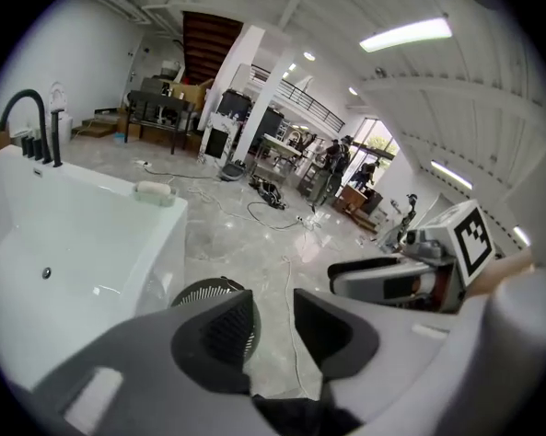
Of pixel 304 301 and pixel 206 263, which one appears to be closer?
pixel 304 301

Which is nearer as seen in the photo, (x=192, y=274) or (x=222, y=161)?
(x=192, y=274)

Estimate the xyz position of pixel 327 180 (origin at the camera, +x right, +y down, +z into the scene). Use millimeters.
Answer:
(1149, -799, 2794)

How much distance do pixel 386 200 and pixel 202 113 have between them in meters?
6.105

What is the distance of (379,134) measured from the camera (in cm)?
548.1

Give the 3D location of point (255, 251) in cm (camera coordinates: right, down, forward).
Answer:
(-14.4, 27.6, 111.3)

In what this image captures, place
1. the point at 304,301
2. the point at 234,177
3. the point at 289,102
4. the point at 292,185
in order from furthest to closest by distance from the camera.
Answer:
1. the point at 289,102
2. the point at 292,185
3. the point at 234,177
4. the point at 304,301

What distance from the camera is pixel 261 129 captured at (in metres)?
2.504

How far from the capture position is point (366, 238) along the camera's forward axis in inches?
118.69

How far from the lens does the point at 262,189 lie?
202.6 cm

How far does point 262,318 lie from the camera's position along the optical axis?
0.699m

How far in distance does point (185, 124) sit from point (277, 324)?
306.0 cm

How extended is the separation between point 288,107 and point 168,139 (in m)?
7.060

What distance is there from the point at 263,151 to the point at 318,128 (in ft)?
22.089

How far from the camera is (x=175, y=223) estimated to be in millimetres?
302

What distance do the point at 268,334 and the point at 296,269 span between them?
621 millimetres

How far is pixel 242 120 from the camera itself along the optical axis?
2.330 m

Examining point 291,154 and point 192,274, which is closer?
point 192,274

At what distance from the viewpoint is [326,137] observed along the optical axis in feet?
26.241

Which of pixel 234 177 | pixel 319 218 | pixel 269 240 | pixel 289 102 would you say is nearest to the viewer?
pixel 269 240

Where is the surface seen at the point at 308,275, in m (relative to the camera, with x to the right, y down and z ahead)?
(0.324, 0.518, 1.168)

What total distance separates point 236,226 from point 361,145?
8222 millimetres

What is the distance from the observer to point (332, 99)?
6.538 metres
